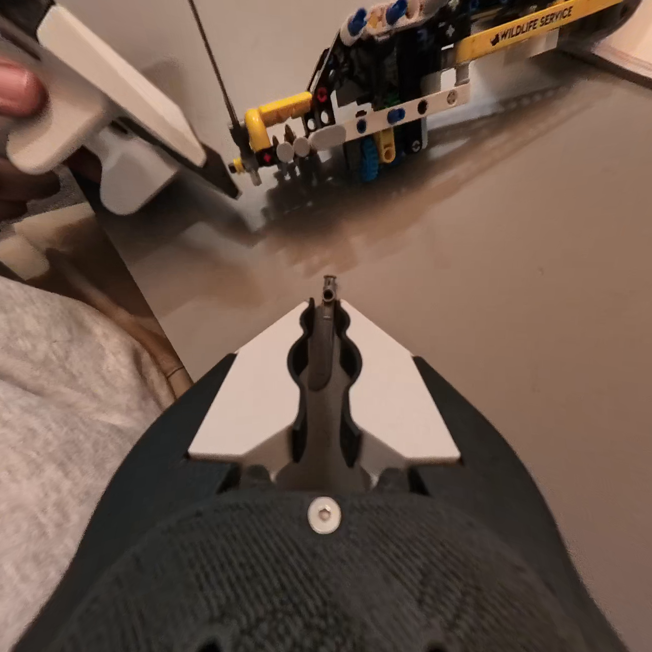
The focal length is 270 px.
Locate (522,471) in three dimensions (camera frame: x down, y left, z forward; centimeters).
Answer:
(3.2, -4.4, 6.1)

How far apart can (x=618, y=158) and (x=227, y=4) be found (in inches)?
11.17

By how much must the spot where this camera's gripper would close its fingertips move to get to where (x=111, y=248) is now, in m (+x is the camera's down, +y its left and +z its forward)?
(-0.037, 0.141, 0.027)

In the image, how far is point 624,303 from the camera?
147 mm

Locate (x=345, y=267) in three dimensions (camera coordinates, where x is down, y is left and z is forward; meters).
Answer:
(-0.034, -0.011, 0.161)

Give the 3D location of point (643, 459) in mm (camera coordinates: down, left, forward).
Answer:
(65, -154, 133)

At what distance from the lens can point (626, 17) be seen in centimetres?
15.0

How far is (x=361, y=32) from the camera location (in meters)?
0.107

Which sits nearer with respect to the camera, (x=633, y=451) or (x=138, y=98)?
(x=138, y=98)

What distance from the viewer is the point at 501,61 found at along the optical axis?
17.8 centimetres

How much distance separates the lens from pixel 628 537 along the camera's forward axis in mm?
127

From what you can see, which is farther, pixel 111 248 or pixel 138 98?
pixel 111 248

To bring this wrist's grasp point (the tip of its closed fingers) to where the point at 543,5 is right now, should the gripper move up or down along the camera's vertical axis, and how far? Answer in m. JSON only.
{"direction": "up", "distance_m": 0.149}

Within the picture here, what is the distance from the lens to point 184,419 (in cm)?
7.1

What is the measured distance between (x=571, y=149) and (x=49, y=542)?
1.010 ft

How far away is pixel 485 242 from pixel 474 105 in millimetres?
94

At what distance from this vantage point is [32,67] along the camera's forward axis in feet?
0.355

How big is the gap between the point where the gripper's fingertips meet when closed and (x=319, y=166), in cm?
8.9

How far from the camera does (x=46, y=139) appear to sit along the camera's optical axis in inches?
4.28

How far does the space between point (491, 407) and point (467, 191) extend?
125 mm

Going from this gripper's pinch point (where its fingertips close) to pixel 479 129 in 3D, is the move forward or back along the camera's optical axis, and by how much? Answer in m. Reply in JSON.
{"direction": "forward", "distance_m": 0.018}

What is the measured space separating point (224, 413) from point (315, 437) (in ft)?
0.271

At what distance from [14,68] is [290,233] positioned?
0.121 metres

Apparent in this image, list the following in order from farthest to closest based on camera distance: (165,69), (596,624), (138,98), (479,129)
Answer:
(165,69) > (479,129) > (138,98) > (596,624)

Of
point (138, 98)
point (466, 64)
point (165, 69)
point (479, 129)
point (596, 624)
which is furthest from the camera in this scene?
point (165, 69)

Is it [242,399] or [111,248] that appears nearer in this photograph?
[242,399]

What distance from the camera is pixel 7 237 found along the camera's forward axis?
0.644 feet
